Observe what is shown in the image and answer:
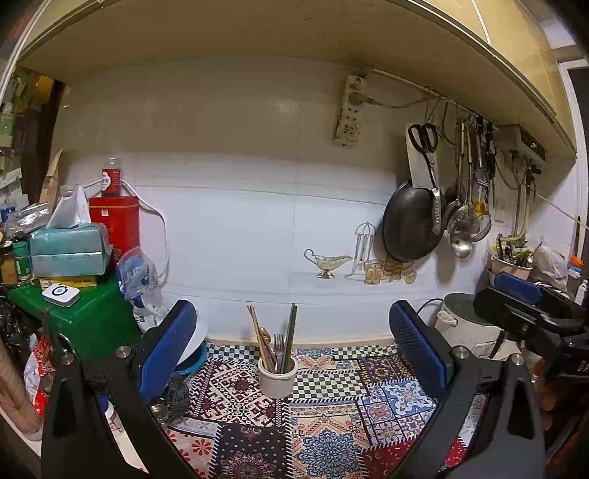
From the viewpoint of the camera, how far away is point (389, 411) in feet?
1.38

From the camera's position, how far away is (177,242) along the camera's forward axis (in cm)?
55.5

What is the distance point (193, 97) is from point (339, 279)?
2.056ft

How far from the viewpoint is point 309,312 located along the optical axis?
25.32 inches

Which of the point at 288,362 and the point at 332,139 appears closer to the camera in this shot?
the point at 288,362

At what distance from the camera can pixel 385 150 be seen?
0.56 metres

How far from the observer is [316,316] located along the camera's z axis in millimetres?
649

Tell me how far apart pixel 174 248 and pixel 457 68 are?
831mm

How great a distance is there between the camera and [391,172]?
1.907 ft

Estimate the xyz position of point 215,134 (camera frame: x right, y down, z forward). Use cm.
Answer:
(-19.3, -25.7, 50.9)

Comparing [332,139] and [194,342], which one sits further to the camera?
[332,139]

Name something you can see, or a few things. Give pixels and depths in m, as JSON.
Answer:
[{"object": "fork", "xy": [279, 346], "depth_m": 0.525}, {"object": "black pan", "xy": [410, 223], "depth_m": 0.538}, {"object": "small white ceramic cup", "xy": [278, 378], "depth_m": 0.442}, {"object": "patterned mat", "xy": [330, 428], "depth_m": 0.382}]

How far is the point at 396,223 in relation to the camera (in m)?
0.54

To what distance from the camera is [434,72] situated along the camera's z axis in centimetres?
38.0

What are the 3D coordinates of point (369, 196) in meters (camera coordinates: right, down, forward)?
(0.200, -0.113, 0.590)

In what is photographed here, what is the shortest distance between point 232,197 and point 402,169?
1.524ft

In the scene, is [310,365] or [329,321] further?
[329,321]

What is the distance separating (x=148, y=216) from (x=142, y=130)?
0.24 metres
